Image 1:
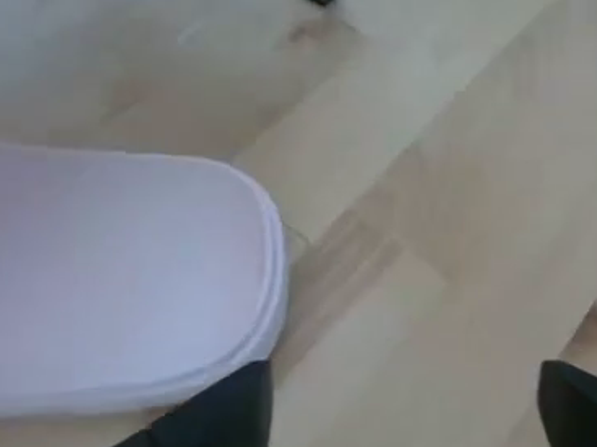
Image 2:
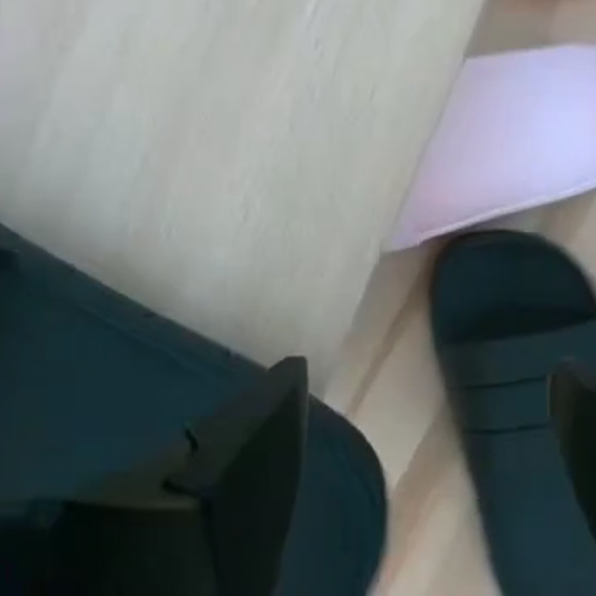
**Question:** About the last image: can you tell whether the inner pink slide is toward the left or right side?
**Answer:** right

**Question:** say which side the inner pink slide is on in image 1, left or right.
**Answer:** left

